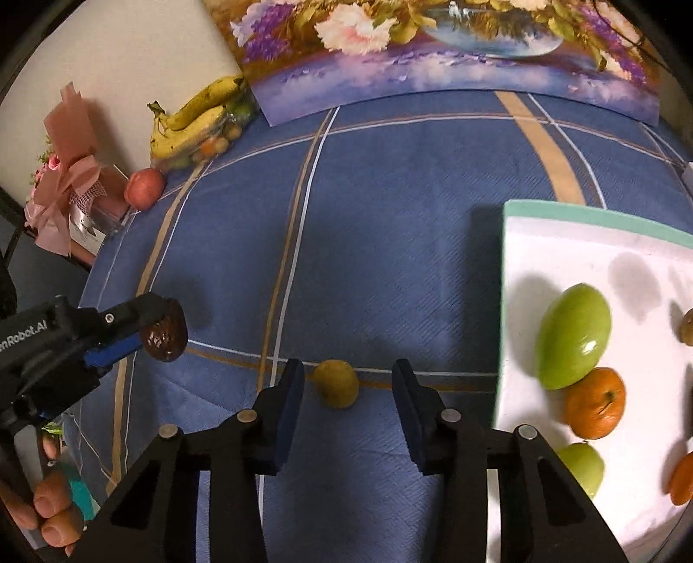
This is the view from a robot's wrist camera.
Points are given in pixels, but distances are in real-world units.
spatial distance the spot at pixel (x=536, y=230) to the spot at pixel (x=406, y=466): 15 centimeters
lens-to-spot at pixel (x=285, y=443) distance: 8 centimeters
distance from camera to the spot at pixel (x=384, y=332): 15 centimeters
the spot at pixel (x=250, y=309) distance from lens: 19 centimeters
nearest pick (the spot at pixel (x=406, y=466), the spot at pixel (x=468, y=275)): The spot at pixel (x=406, y=466)
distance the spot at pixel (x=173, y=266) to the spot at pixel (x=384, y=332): 24 centimeters
